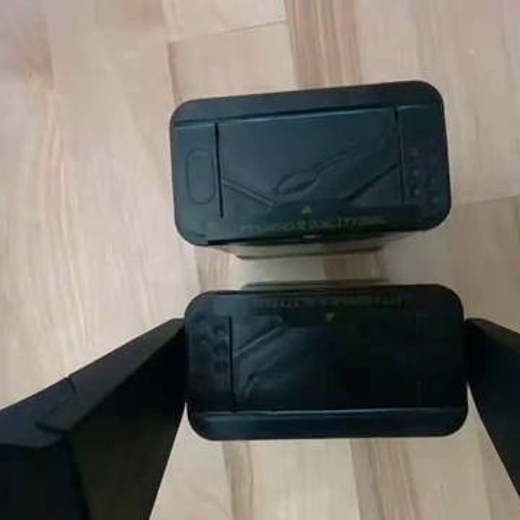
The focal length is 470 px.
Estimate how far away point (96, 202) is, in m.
0.179
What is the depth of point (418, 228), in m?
0.093
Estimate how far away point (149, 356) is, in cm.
8.6
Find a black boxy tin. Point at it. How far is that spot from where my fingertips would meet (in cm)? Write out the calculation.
Where the fingertips would meet: at (324, 346), depth ≈ 11.0 cm
Black boxy tin: at (311, 166), depth ≈ 9.2 cm
Ahead = object depth − fingertip depth = 9.2 − 11.0 = -1.8 cm
Right of the fingertips ≈ -0.4 cm
Down from the fingertips ≈ -3.8 cm
Total distance = √(ahead² + right² + down²) = √((-1.8)² + (-0.4)² + (-3.8)²) = 4.2 cm
